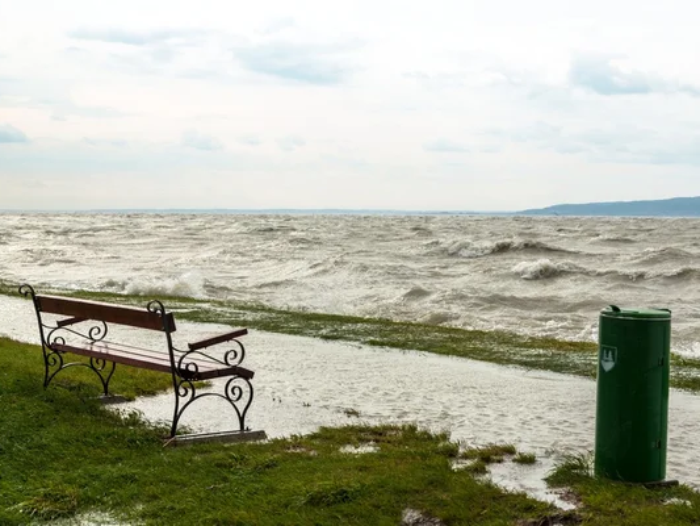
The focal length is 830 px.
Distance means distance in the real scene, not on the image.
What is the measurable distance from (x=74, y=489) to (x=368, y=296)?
71.7 feet

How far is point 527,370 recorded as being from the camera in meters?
12.9

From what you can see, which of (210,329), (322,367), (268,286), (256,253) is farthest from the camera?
(256,253)

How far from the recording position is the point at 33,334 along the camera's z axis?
15.2 meters

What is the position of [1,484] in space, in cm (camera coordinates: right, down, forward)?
(-257, 164, 619)

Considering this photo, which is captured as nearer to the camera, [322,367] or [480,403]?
[480,403]

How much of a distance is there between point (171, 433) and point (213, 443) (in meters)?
0.40

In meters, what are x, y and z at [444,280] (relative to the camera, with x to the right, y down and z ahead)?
(3.88, 0.73, 34.10)

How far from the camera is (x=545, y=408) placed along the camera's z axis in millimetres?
9838

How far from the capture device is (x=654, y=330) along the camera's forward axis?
606 centimetres

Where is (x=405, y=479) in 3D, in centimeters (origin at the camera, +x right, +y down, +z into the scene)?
(41, 161, 619)

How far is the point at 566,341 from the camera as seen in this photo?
1704cm

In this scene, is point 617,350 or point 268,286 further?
point 268,286

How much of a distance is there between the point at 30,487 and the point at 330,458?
2.31m

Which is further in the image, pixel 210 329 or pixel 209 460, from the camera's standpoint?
pixel 210 329

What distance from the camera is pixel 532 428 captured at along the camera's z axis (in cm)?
865

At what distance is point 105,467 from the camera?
21.7 feet

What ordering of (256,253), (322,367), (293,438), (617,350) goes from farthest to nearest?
(256,253) → (322,367) → (293,438) → (617,350)

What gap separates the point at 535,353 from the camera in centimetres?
1461

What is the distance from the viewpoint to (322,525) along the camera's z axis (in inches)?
213

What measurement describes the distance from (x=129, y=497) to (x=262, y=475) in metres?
1.01

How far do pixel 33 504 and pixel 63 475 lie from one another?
67 centimetres

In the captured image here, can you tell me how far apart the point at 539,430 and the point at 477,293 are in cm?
1857
